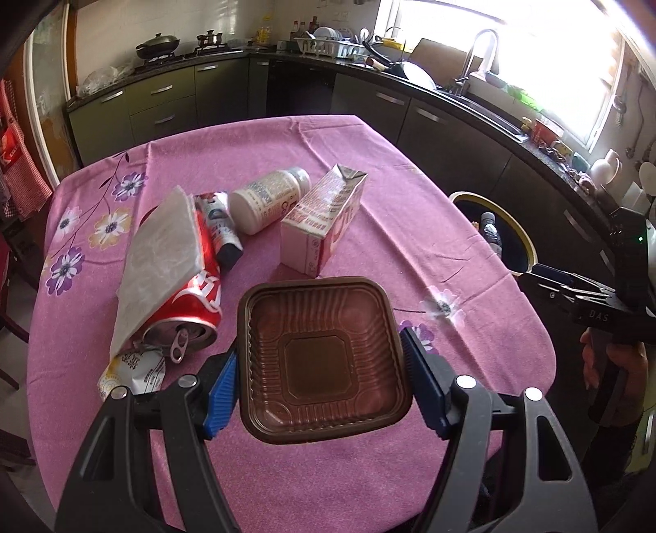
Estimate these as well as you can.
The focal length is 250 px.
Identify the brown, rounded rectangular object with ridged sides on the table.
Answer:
It is an empty brown plastic food tray.
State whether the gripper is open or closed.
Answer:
It is open.
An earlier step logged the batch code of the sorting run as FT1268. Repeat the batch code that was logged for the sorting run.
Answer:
FT1268
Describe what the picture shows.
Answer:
A gripper reaches over a round table with a pink flowered cloth holding a plastic tray, a can, a bottle, a small box and other packaging, with a kitchen counter and sink behind it.
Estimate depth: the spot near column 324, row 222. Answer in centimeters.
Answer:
19.9 cm
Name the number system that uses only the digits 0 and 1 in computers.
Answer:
Binary
